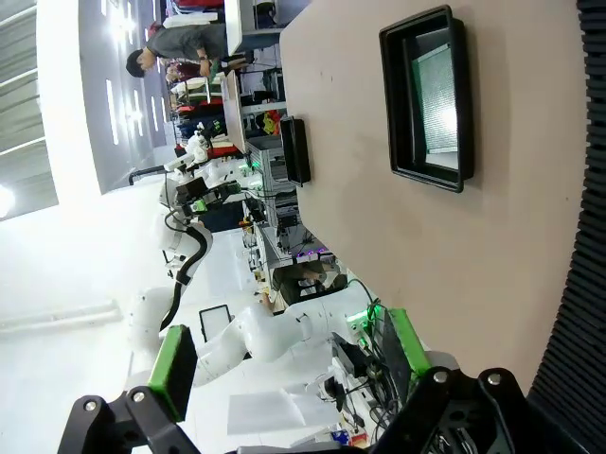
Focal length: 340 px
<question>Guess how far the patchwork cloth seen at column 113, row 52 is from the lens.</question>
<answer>not found</answer>
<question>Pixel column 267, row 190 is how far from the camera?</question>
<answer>2523 millimetres</answer>
